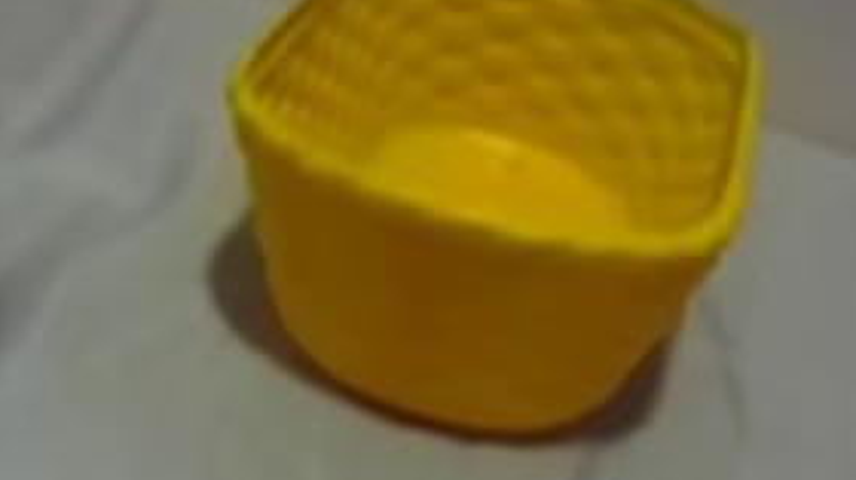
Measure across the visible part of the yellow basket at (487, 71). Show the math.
Physical span ≈ 17.2 cm
Edge pixels: (250, 58), (696, 281)
Span in pixels = sqrt((696 - 250)^2 + (281 - 58)^2) = 499 px
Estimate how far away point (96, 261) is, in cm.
46.0
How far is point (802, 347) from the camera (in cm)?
51.2
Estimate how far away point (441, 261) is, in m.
0.366
